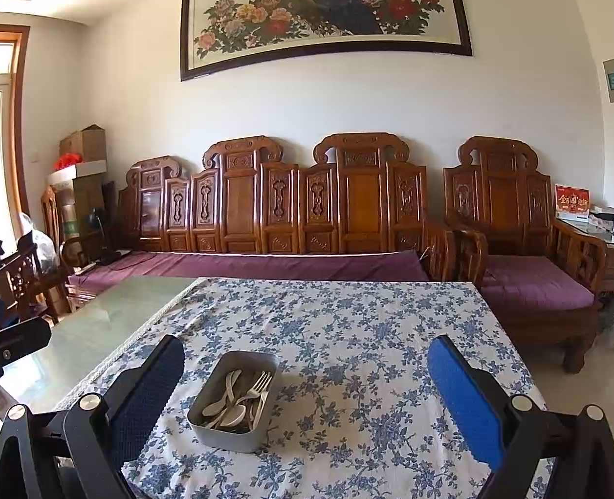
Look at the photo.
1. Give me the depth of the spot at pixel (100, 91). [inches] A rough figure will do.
71 inches
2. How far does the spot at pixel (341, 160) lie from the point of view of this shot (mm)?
1591 millimeters
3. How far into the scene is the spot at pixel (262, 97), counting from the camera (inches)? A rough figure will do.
64 inches
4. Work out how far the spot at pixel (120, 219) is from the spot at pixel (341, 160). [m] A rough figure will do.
1.65 meters
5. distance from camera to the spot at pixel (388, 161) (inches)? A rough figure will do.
60 inches
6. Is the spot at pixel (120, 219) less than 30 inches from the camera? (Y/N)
N
